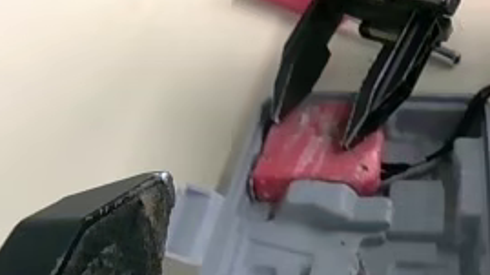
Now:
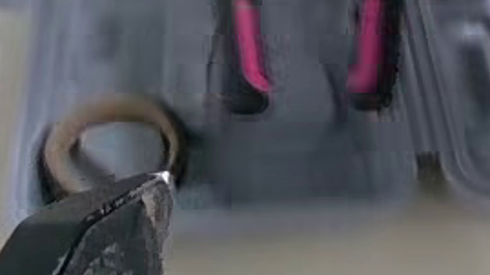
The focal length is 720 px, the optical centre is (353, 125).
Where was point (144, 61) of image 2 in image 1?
out of view
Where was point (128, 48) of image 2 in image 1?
out of view
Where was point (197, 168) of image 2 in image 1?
out of view
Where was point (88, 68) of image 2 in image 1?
out of view
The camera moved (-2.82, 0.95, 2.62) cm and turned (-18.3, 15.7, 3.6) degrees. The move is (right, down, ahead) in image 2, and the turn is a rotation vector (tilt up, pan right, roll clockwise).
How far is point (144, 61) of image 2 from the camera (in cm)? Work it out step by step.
In image 1: out of view, so can't triangulate
Depth ≈ 23.0 cm
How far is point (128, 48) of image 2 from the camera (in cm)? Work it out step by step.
In image 1: out of view, so can't triangulate
Depth ≈ 23.3 cm
